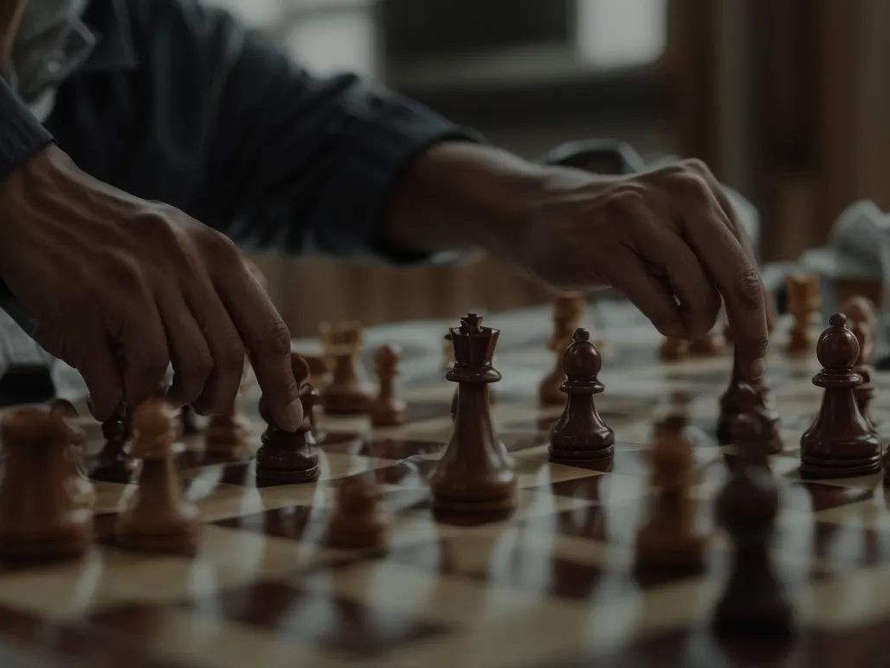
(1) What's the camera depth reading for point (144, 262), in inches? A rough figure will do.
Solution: 33
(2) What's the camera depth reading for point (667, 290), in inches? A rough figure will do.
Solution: 39
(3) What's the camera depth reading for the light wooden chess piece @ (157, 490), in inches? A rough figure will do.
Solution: 30
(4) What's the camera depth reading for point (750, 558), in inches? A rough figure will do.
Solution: 25
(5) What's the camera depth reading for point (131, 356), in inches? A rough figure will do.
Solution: 33
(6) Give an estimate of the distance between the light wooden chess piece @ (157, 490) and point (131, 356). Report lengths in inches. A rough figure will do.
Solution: 4
